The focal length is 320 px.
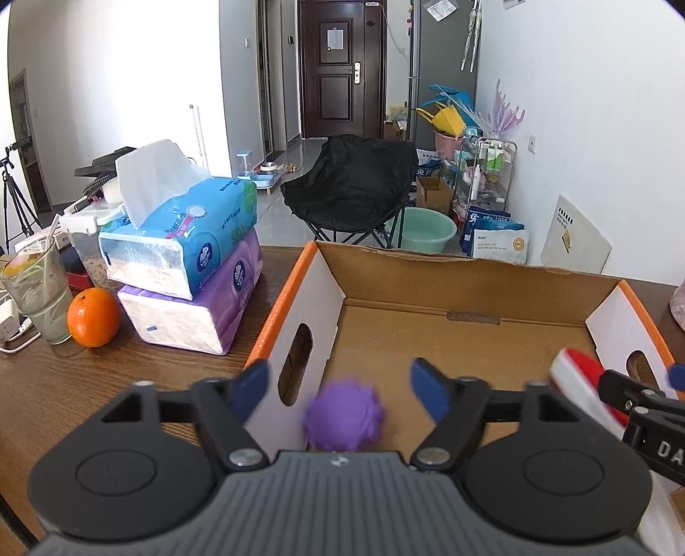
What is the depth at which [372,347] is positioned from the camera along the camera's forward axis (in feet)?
0.89

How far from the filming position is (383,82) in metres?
3.52

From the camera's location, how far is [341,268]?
29.2 cm

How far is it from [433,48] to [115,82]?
8.820 ft

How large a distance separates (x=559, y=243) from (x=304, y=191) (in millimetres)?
1110

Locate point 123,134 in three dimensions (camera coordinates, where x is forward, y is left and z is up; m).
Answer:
(2.126, 1.932, 1.347)

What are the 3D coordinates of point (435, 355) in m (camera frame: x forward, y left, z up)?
(0.263, -0.081, -0.060)

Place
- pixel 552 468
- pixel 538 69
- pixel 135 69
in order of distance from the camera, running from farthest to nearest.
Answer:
pixel 135 69
pixel 538 69
pixel 552 468

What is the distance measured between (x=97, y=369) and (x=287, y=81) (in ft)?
12.88

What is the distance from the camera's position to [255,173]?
2491 mm

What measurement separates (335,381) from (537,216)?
4.783 ft

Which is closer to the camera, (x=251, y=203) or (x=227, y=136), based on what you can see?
(x=251, y=203)

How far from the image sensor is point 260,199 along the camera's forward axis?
7.781 feet

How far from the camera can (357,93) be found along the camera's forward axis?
365.2 centimetres

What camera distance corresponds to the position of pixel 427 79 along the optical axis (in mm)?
2138

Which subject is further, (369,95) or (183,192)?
(369,95)

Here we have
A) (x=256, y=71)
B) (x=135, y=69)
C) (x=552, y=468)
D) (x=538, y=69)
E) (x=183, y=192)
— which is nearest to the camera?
(x=552, y=468)

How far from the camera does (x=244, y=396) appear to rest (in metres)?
0.10

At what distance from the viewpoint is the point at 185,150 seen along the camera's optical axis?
2.22m

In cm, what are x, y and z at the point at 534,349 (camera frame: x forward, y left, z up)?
(26.0, -18.3, -6.1)

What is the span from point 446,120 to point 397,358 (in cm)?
221.9

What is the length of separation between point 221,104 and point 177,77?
1.536 feet

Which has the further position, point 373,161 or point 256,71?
point 256,71
